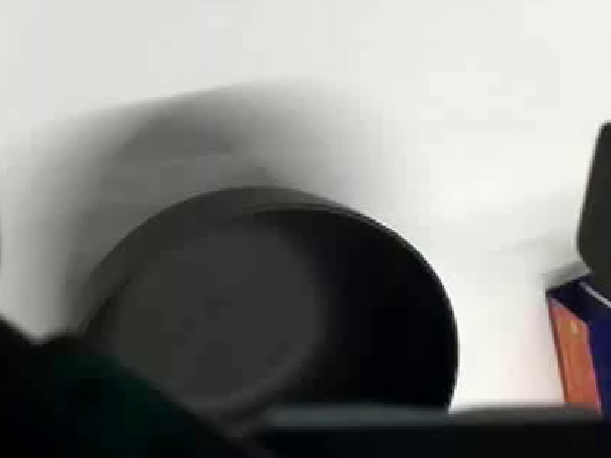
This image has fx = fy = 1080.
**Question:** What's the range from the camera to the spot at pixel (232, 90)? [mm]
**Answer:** 469 mm

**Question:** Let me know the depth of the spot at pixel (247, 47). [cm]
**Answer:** 46.3 cm

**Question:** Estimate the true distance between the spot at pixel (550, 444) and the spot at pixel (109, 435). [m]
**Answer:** 0.038 m

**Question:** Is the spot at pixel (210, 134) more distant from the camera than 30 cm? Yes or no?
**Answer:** Yes

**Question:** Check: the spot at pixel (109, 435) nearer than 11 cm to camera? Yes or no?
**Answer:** Yes

